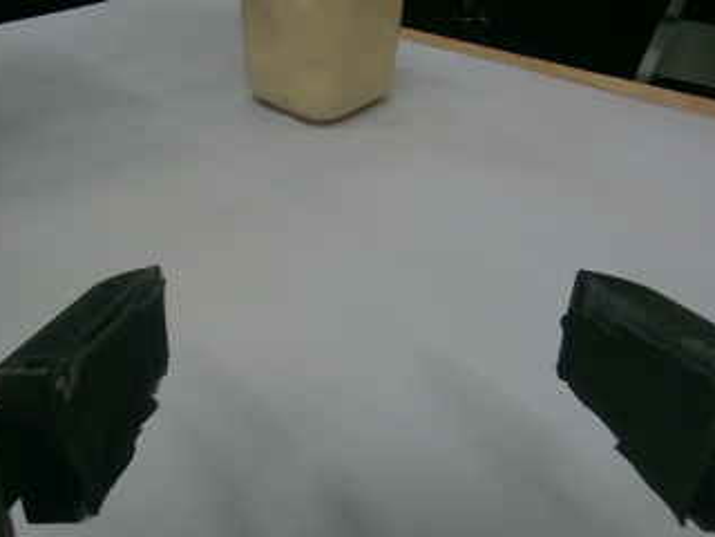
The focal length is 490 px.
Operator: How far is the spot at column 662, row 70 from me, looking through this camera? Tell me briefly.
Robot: Somewhere near 147.1 centimetres.
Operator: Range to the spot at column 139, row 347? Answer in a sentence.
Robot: I'd estimate 7.7 centimetres.
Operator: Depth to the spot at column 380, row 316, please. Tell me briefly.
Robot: 19.2 centimetres or so.
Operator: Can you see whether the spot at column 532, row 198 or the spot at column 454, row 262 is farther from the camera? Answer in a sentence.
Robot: The spot at column 532, row 198 is the more distant one.
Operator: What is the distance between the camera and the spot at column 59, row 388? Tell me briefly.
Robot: Estimated at 5.7 centimetres.
